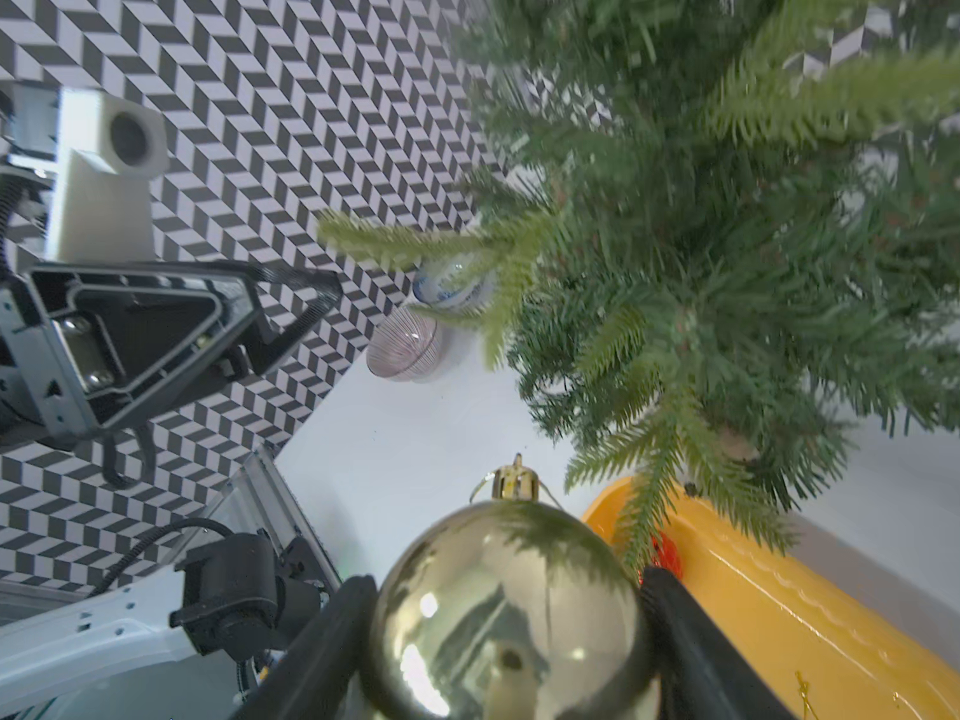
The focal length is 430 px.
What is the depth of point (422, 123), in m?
0.685
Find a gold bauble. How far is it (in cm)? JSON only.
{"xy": [508, 628], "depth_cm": 6.6}
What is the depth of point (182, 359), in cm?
17.8
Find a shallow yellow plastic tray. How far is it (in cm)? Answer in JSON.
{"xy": [791, 623], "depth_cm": 29.0}
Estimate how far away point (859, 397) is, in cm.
15.9
